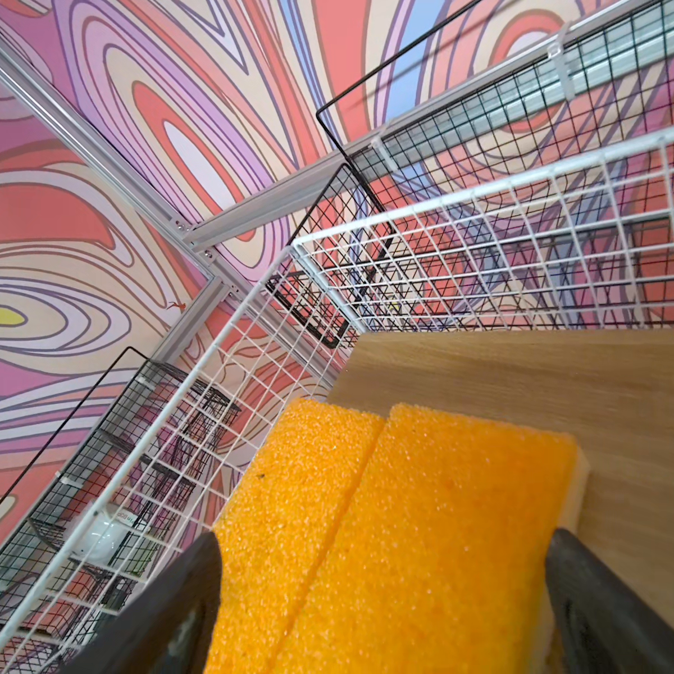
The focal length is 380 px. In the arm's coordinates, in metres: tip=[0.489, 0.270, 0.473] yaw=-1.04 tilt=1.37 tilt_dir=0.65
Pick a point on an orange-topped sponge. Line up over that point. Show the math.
Orange-topped sponge: pixel (427, 591)
Going straight down, the gripper lands at: (424, 582)
Offset right in the picture ≈ 0.001 m
Offset up in the picture ≈ -0.003 m
Picture right, in the arm's axes = (cos(yaw), sin(yaw)) = (cos(-1.04), sin(-1.04)) = (0.506, -0.862)
Picture up, in the arm's axes = (-sin(yaw), cos(yaw)) = (0.862, 0.506)
Move = offset right × picture right + offset up × picture up = 0.001 × (0.506, -0.862) + (-0.003) × (0.862, 0.506) = (-0.002, -0.002) m
Target = tip + move = (0.489, 0.270) + (-0.002, -0.002) = (0.487, 0.268) m
Length of the move = √((-0.002)² + (-0.002)²) = 0.003 m
Lined up already (within 0.02 m)? 0.003 < 0.02, so yes
